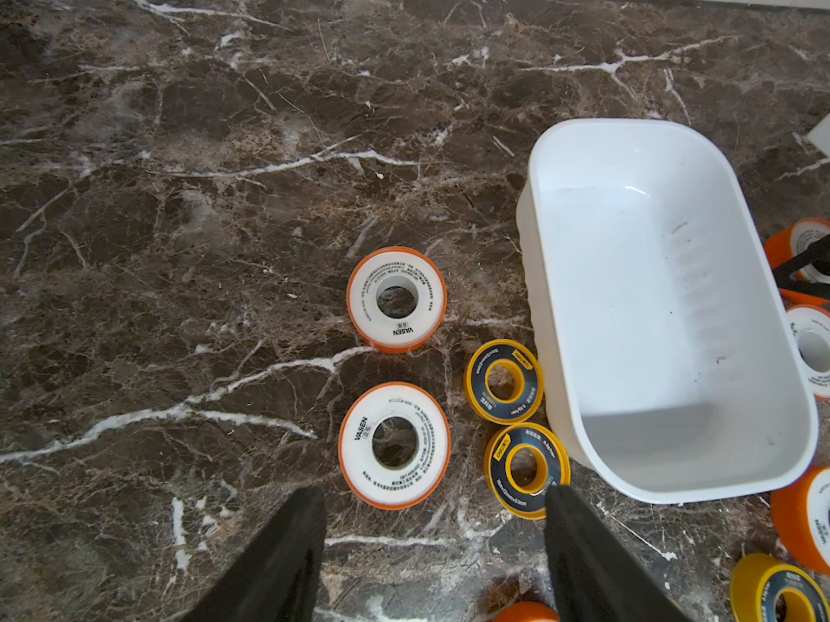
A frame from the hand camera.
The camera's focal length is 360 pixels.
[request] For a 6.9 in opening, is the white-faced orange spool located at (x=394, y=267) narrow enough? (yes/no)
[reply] Yes.
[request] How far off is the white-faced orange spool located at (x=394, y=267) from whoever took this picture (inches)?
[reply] 10.5 in.
